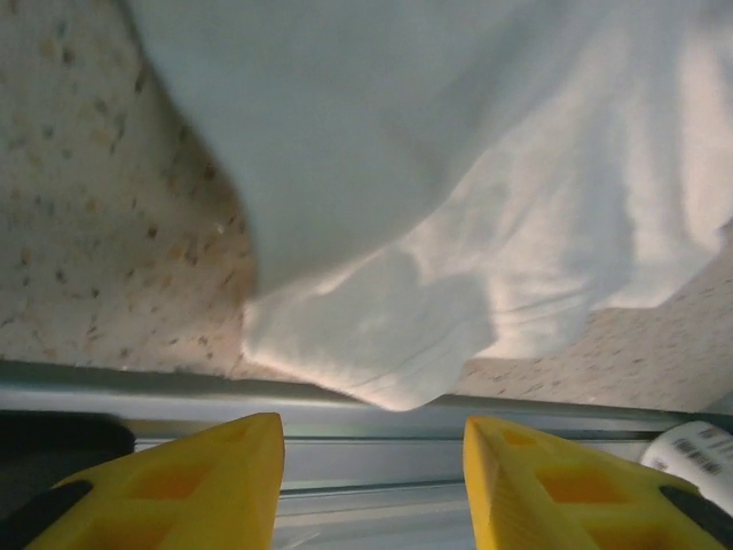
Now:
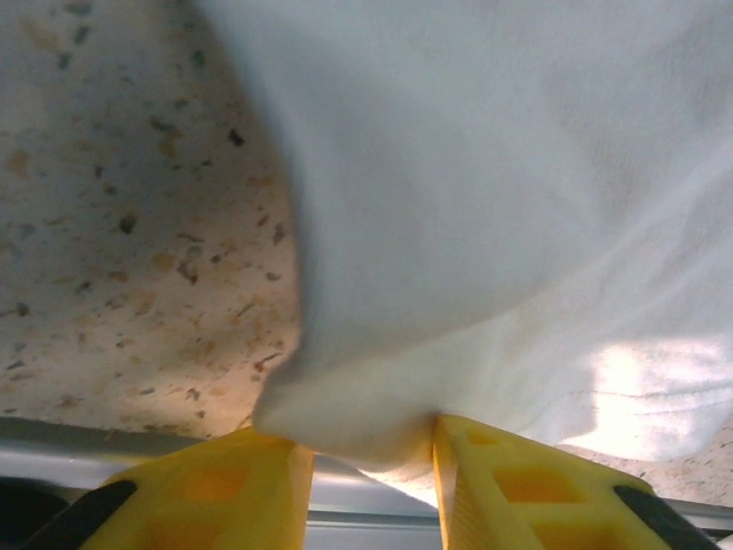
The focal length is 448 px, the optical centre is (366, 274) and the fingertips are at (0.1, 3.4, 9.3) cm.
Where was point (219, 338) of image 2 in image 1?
[214, 300]
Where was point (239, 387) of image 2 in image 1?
[231, 333]
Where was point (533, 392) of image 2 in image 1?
[436, 319]
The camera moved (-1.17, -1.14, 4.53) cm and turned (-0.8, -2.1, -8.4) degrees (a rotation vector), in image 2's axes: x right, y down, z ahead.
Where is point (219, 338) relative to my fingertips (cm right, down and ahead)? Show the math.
Same point in image 1: (214, 300)
Lens distortion: small
Without the rotation = (214, 300) rotated by (0.8, 2.1, 8.4) degrees = (230, 272)
Disparity in y = 272 − 338 = -66 px
Pixels from centre = 272 − 274 = -2 px
Depth = (focal length × move down − pixels from centre × move ahead) ÷ disparity = (448 × (-1.14) − (-2) × 4.53) ÷ (-66) = (-510.72 − (-9.06)) ÷ (-66) = -501.66 ÷ (-66) = 7.6 cm
Right of the camera = (x − centre x) × depth ÷ focal length = (219 − 366) × 7.6 ÷ 448 = -2.5 cm
Down from the camera = (y − centre y) × depth ÷ focal length = (338 − 274) × 7.6 ÷ 448 = 1.1 cm
Offset = (right, down, depth) − fingertips = (-2.5, 1.1, 7.6) − (0.1, 3.4, 9.3) = (-2.6, -2.3, -1.7) cm
Between the fingers? no
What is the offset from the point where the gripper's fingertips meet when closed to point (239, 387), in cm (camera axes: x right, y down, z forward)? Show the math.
Same point in image 1: (231, 333)
Lens distortion: small
Without the rotation = (231, 333) rotated by (0.8, 2.1, 8.4) degrees = (242, 307)
Disparity in y = 307 − 387 = -80 px
Pixels from centre = 307 − 274 = 33 px
Depth = (focal length × move down − pixels from centre × move ahead) ÷ disparity = (448 × (-1.14) − 33 × 4.53) ÷ (-80) = (-510.72 − 149.49) ÷ (-80) = -660.21 ÷ (-80) = 8.3 cm
Right of the camera = (x − centre x) × depth ÷ focal length = (239 − 366) × 8.3 ÷ 448 = -2.4 cm
Down from the camera = (y − centre y) × depth ÷ focal length = (387 − 274) × 8.3 ÷ 448 = 2.1 cm
Offset = (right, down, depth) − fingertips = (-2.4, 2.1, 8.3) − (0.1, 3.4, 9.3) = (-2.5, -1.3, -1.0) cm
Between the fingers? maybe
